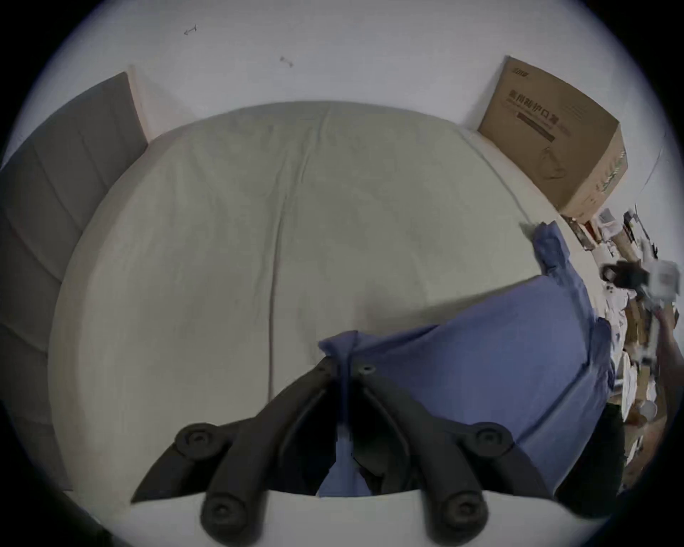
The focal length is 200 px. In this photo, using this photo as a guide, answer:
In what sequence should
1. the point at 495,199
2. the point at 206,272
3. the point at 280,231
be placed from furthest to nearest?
the point at 495,199 → the point at 280,231 → the point at 206,272

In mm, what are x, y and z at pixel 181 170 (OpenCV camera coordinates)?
(-329, -213, 292)

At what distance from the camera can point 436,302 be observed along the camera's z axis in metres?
0.199

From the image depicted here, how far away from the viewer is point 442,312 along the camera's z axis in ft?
0.633

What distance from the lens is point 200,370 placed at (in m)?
0.141

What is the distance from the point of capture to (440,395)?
155mm

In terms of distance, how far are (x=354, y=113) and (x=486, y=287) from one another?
59.3 centimetres

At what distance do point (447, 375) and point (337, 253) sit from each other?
0.170 meters

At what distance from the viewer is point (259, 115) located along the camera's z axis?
1.492 ft

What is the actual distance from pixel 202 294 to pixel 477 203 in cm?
44.3

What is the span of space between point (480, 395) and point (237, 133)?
66.0cm

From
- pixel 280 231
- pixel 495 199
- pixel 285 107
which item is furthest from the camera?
pixel 285 107

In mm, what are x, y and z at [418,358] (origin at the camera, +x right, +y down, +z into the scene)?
(70, 77, 167)

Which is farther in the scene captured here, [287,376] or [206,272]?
[206,272]

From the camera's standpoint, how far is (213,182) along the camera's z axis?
26.8 cm

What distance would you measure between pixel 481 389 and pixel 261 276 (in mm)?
261

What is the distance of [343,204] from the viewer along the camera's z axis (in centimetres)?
25.7

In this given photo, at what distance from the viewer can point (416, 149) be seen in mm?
386

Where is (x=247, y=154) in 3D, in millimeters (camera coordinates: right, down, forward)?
(-181, -229, 317)

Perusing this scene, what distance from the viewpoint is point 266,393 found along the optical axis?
142mm

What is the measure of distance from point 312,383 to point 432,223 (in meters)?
0.255

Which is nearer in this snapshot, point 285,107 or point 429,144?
point 429,144

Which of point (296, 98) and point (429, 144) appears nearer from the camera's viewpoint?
point (429, 144)
